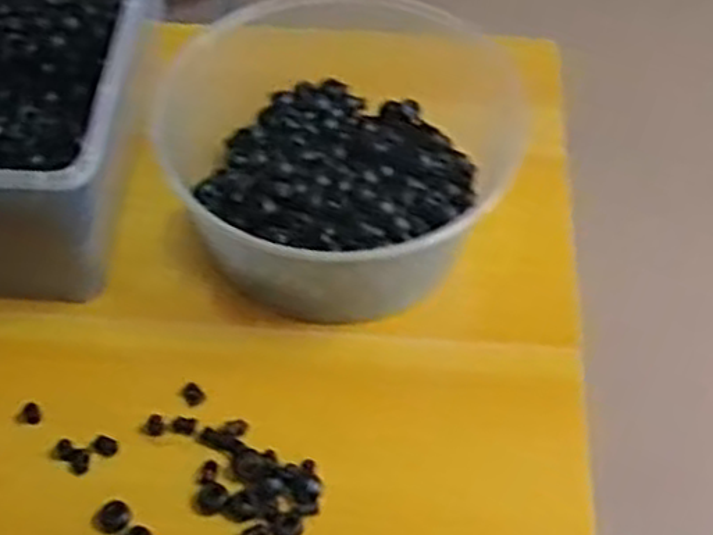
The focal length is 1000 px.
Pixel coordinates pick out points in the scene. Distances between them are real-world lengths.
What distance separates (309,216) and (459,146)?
13.2cm

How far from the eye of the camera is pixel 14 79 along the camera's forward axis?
0.659 m

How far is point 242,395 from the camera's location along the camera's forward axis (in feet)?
1.992

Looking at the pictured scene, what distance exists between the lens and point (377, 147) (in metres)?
0.679

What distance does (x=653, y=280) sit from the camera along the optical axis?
1.242 meters

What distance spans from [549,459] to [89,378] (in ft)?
0.933

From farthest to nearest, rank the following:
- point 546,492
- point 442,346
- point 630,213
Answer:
point 630,213, point 442,346, point 546,492

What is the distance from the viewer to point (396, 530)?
551 mm

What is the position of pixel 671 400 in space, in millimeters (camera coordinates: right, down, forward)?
(376, 162, 1219)

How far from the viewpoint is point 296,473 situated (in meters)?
0.566

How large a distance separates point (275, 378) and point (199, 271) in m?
0.098

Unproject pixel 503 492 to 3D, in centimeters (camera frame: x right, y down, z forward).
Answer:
(8.2, 12.7, 55.9)

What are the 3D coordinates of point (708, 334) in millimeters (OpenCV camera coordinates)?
(415, 81, 1214)

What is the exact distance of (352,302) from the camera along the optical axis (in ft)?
1.986

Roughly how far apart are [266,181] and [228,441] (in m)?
0.173

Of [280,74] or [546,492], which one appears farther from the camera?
[280,74]

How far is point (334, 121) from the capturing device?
0.711 metres

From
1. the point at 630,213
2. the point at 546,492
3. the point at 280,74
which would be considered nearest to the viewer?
the point at 546,492

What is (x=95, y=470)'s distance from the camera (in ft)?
1.886

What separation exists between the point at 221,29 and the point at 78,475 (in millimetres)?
298

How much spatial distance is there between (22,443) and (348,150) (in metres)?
0.286

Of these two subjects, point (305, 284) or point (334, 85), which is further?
point (334, 85)

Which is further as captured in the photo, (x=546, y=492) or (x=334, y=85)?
(x=334, y=85)
